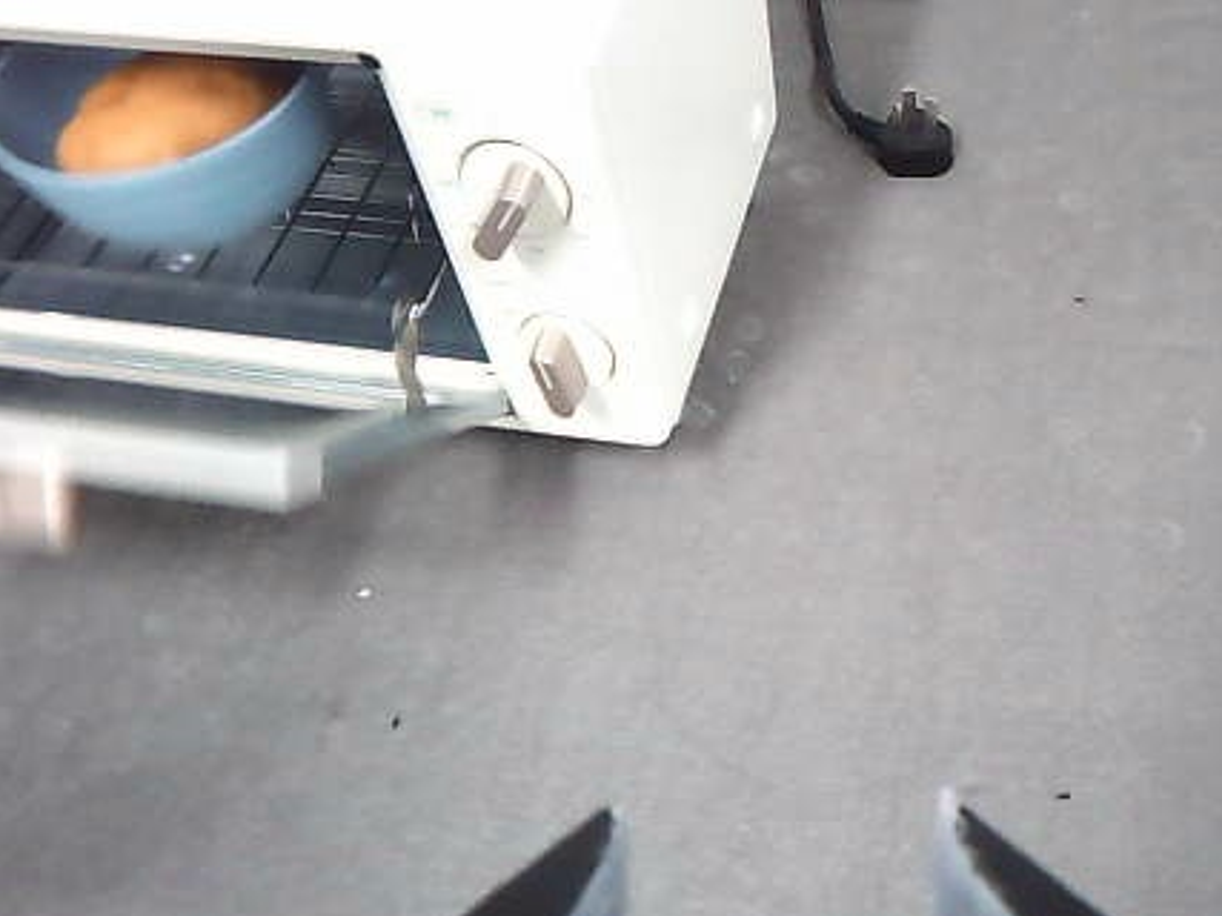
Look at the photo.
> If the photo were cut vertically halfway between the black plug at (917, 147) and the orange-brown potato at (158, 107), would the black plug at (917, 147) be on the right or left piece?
Right.
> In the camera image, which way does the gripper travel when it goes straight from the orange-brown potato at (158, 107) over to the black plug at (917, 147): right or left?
Right.
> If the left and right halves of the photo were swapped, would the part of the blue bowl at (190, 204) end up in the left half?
No.
